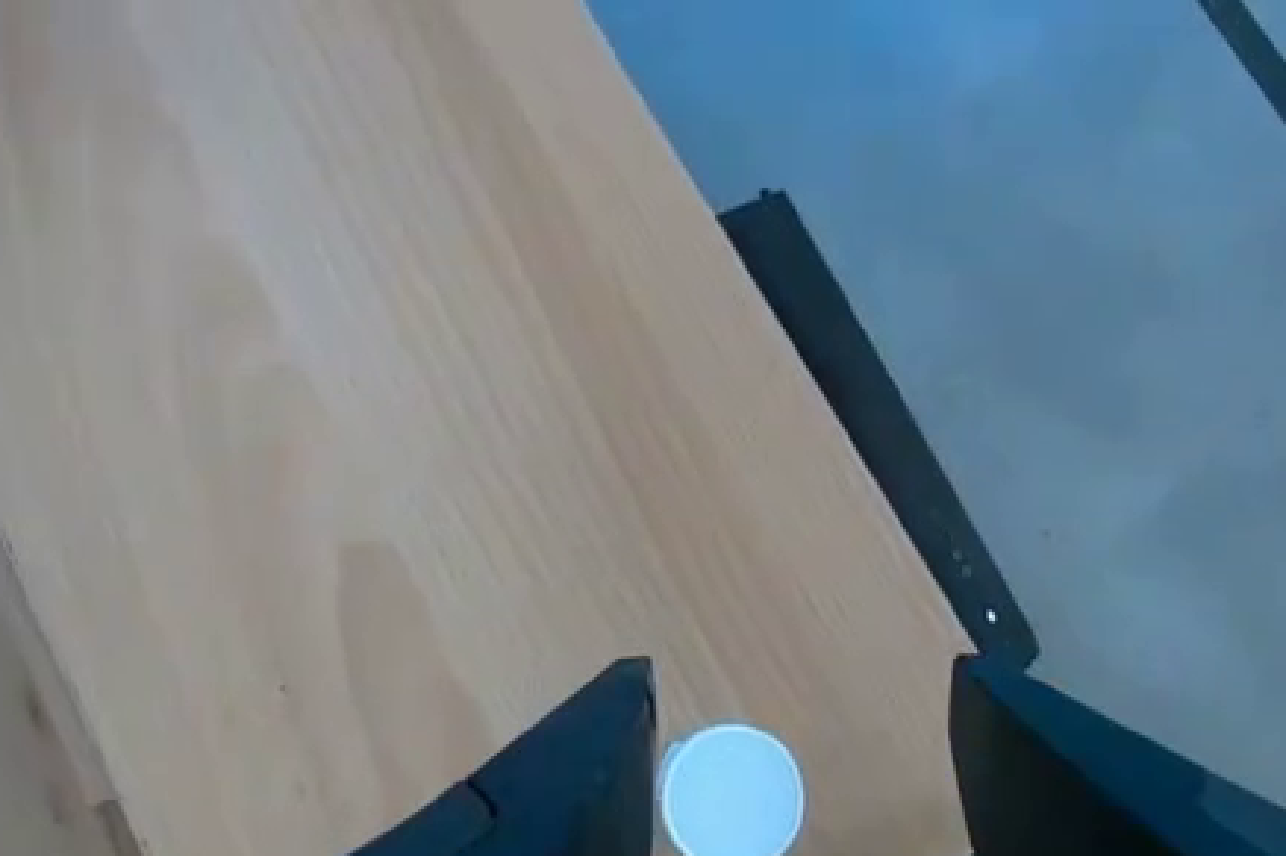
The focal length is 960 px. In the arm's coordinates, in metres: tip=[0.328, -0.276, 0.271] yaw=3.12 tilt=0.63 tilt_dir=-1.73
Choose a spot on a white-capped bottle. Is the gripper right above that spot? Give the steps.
White-capped bottle: at (731, 795)
Where the gripper would land: (750, 726)
Offset right in the picture: about -0.003 m
Offset up in the picture: about -0.012 m
Picture right, in the arm's axes = (cos(yaw), sin(yaw)) = (cos(3.12), sin(3.12)) = (-1.000, 0.022)
Picture up, in the arm's axes = (-sin(yaw), cos(yaw)) = (-0.022, -1.000)
Move = offset right * picture right + offset up * picture up = -0.003 * (-1.000, 0.022) + (-0.012) * (-0.022, -1.000) = (0.003, 0.012) m
Goal = tip + move = (0.328, -0.276) + (0.003, 0.012) = (0.331, -0.264) m
Length of the move = sqrt(0.003^2 + 0.012^2) = 0.012 m
Lined up (within 0.02 m)? 0.012 < 0.02, so yes
